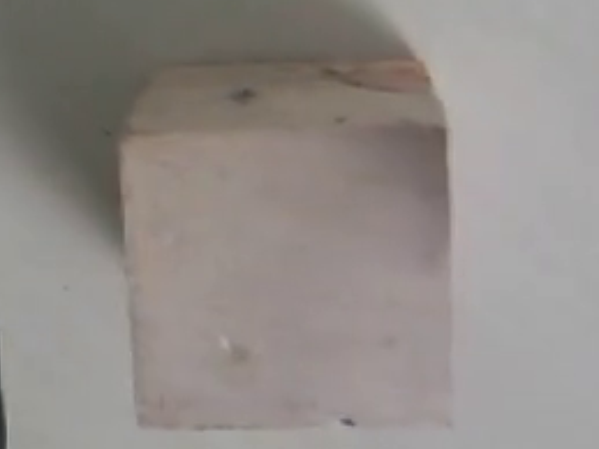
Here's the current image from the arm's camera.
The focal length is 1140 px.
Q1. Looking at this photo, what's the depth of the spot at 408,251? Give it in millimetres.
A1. 141 millimetres

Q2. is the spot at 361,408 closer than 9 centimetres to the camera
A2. no

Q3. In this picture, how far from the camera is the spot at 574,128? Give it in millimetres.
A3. 177 millimetres

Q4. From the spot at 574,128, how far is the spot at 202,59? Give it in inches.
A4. 2.3 inches

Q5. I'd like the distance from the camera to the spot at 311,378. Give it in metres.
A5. 0.146 metres

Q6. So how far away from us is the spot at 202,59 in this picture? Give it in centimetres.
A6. 17.4 centimetres

